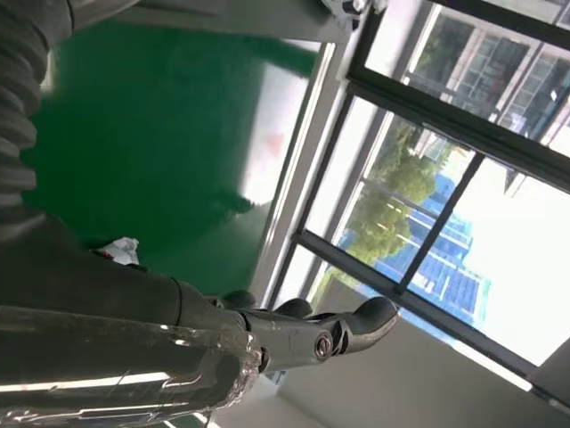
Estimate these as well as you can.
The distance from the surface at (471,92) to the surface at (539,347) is 1.7m.
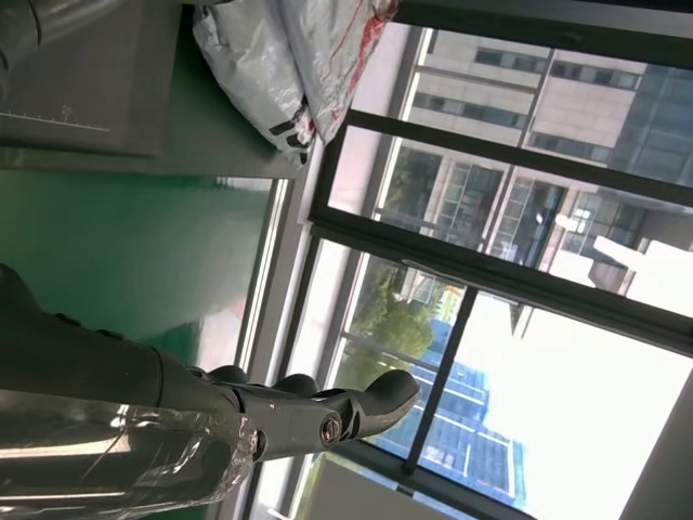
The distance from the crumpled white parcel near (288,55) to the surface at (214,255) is 0.3m.
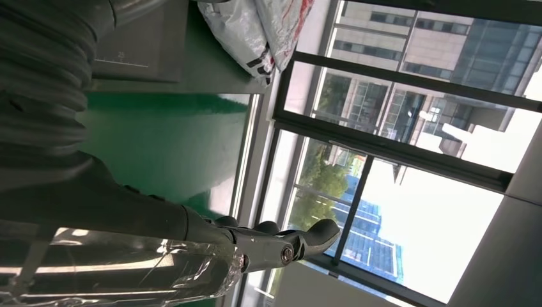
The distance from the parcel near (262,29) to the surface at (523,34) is 2.4m.
